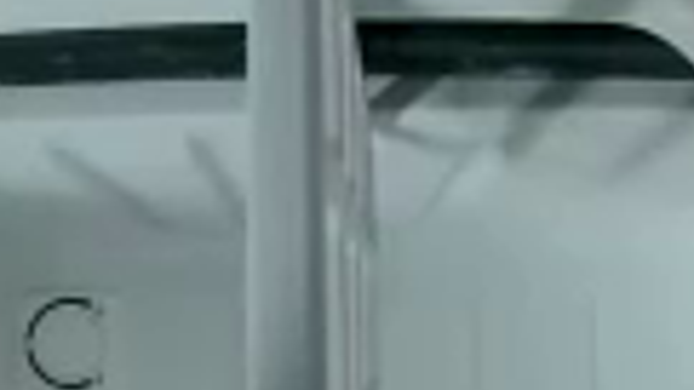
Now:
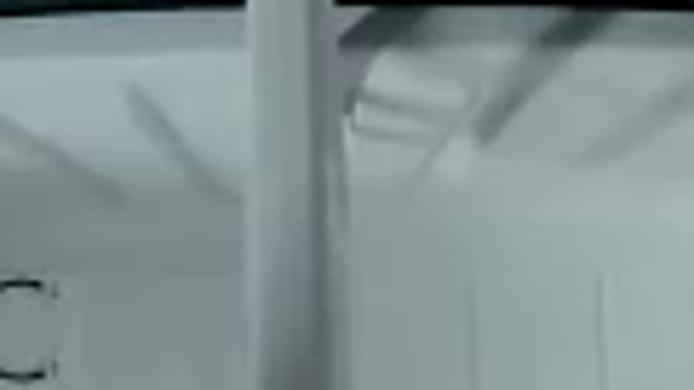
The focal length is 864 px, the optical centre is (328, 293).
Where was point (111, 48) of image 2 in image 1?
[179, 107]
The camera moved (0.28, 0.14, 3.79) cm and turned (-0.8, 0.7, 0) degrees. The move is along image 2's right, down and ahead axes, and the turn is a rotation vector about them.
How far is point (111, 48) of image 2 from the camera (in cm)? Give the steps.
Same point in image 1: (179, 107)
Lens distortion: too large to triangulate
Depth ≈ 15.6 cm
